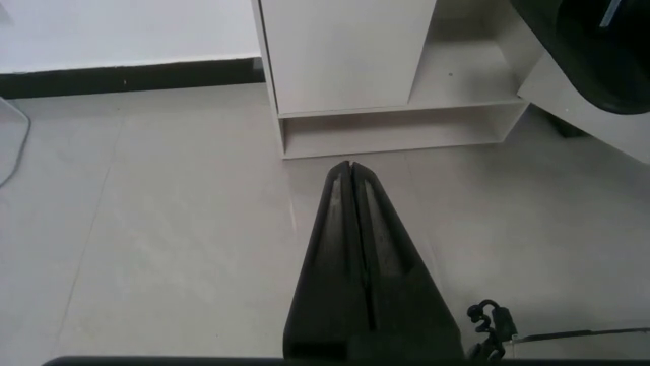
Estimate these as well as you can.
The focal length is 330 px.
Less than 130 centimetres from the camera: is that where the surface at (530, 51) is? Write 1 for yes and 0 for no.
1
the depth at the surface at (492, 252) in cm? Round it.
Somewhere near 57 centimetres.
Give the depth of the surface at (146, 65) relative to the camera. Use cm. Round it.
It's roughly 71 centimetres from the lens.
Please compute the straight-line distance between the surface at (530, 51) and the surface at (492, 252). Use cm. Round it.
Looks like 34 centimetres.
